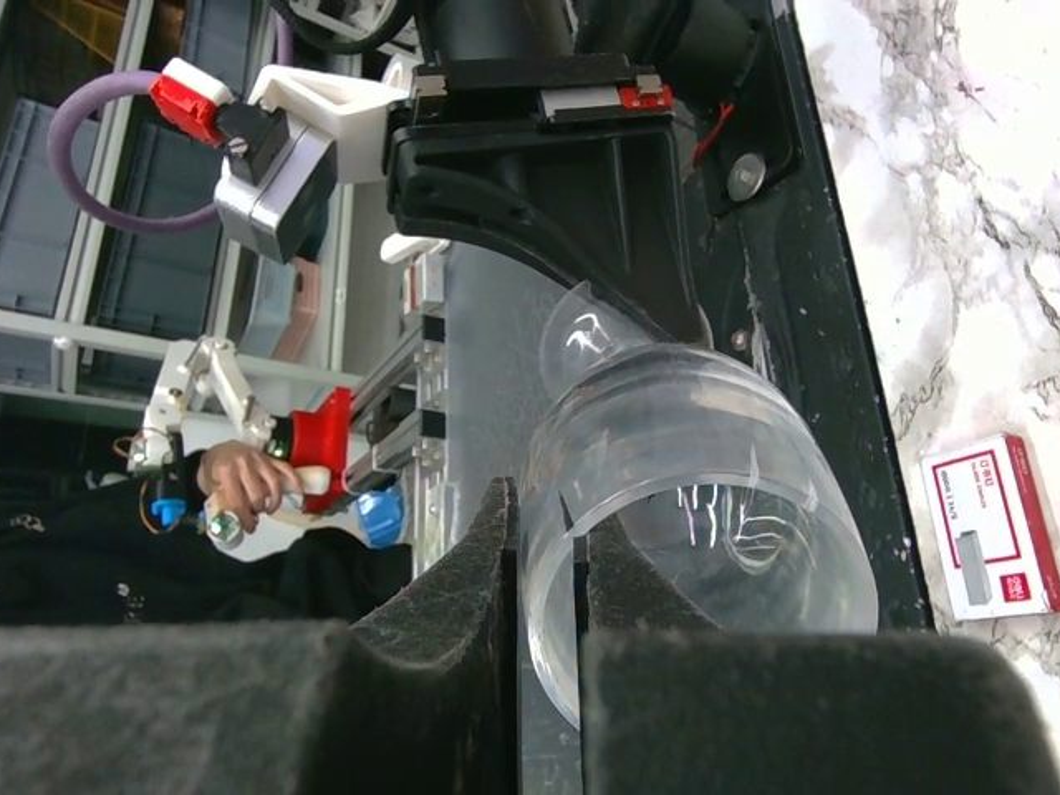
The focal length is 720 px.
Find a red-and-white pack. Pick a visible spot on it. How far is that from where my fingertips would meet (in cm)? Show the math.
Where the fingertips would meet: at (563, 493), depth: about 14.9 cm
Red-and-white pack: at (981, 487), depth: about 28.2 cm
Forward = object depth - fingertip depth = 28.2 - 14.9 = 13.3 cm
Right of the fingertips: about 16.0 cm
Down from the fingertips: about 1.5 cm
Total distance = sqrt(forward^2 + right^2 + down^2) = sqrt(13.3^2 + 16.0^2 + 1.5^2) = 20.9 cm
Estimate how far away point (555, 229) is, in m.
0.253
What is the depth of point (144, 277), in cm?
183.6
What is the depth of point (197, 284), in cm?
191.4
